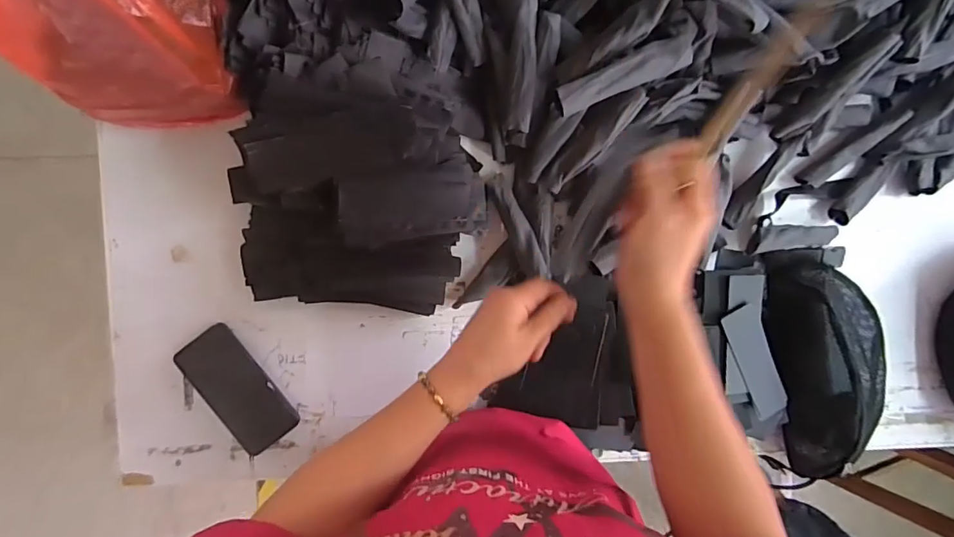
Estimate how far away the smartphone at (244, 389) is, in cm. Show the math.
Opposite edges: (194, 339), (277, 441)
True size across the line of sight ≈ 16.9 cm
Size in the image = √((277 − 194)² + (441 − 339)²) = 132 px
Focal length ≈ 490 px
Distance from the camera = focal length × true size ÷ size in the image = 490 × 16.9 ÷ 132 = 62.7 cm
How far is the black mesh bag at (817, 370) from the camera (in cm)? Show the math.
Opposite edges: (805, 263), (841, 471)
True size across the line of sight ≈ 27.8 cm
Size in the image = √((841 − 805)² + (471 − 263)²) = 211 px
Distance from the camera = focal length × true size ÷ size in the image = 490 × 27.8 ÷ 211 = 64.6 cm
